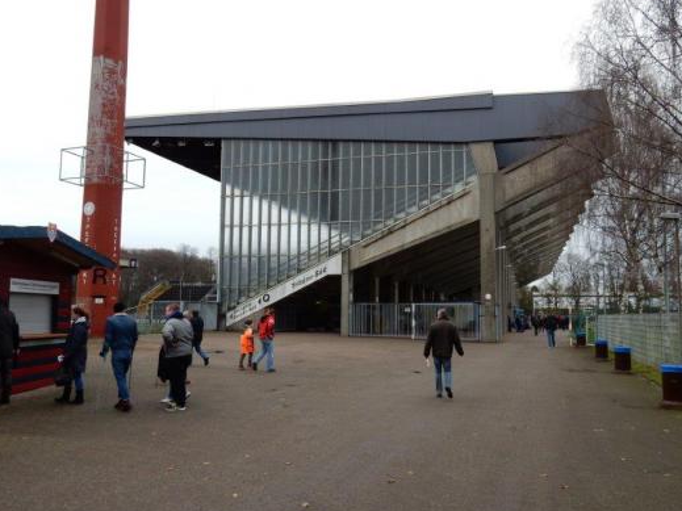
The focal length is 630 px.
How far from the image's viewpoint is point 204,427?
8419 millimetres

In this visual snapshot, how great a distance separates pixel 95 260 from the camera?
41.9ft

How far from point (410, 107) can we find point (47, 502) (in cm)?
3631

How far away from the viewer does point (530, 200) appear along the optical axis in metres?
38.0

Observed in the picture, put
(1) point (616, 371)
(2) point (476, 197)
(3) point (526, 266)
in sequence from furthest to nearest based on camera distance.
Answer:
(3) point (526, 266) → (2) point (476, 197) → (1) point (616, 371)

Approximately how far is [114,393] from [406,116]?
3112 cm

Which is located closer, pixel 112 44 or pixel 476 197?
pixel 112 44

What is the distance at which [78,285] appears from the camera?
27.9 meters

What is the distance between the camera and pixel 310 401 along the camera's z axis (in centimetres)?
1092

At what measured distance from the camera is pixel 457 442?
7698 mm

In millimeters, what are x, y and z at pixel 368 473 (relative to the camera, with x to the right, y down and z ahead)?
(270, 2135, 6182)

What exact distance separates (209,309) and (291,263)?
6.23 m

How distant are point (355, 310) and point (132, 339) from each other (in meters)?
27.1

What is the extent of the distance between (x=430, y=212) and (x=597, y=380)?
804 inches

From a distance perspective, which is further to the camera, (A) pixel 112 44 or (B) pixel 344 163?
(B) pixel 344 163

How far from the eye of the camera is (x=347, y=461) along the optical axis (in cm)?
666

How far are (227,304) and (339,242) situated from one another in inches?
346

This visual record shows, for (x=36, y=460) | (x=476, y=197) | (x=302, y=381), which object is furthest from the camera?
(x=476, y=197)

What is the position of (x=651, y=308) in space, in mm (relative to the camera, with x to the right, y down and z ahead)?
(15720, 2664, 31944)

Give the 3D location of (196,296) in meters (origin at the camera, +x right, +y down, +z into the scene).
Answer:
(-10.96, 3.09, 47.89)

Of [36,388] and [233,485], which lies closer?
[233,485]

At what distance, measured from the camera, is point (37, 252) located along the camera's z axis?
11987mm

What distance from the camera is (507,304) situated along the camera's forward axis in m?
57.0
